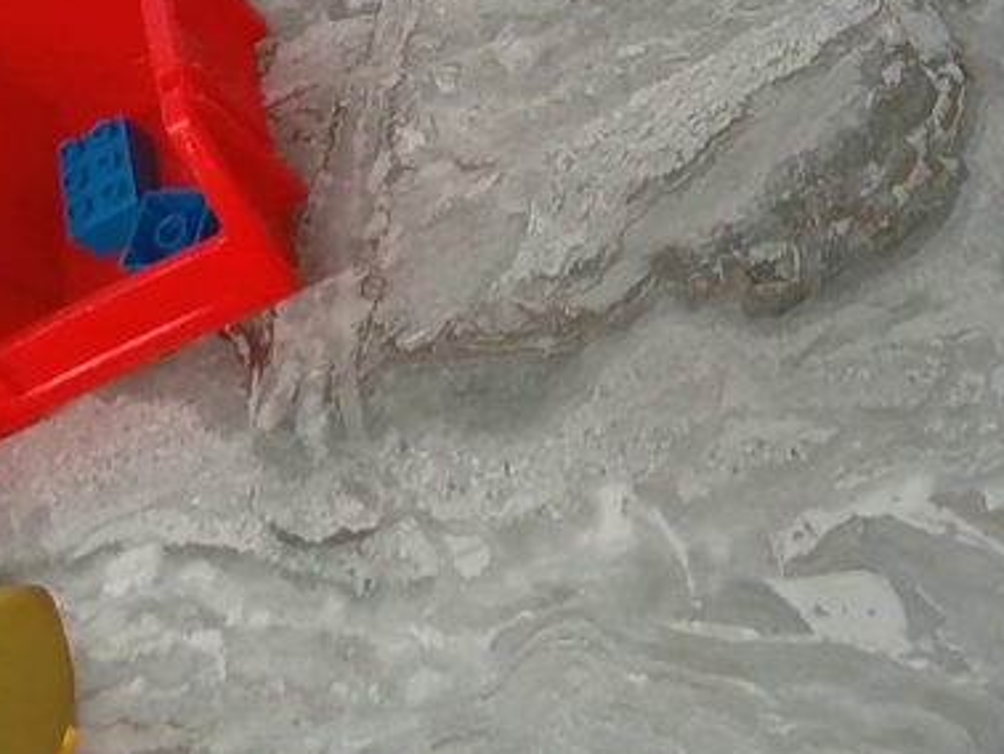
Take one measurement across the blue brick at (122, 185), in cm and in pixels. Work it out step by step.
Actual size: about 3.8 cm
Opposite edges: (61, 194), (159, 180)
Size in the image = sqrt((159 - 61)^2 + (194 - 180)^2) = 99 px
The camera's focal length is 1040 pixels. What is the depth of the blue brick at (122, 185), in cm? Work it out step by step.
Distance = focal length * actual size / size in the image = 1040 * 3.8 / 99 = 39.9 cm
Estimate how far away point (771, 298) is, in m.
0.312
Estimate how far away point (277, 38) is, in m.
0.438
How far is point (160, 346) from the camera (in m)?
0.348
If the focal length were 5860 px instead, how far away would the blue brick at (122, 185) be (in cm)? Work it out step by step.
Distance = focal length * actual size / size in the image = 5860 * 3.8 / 99 = 224.9 cm
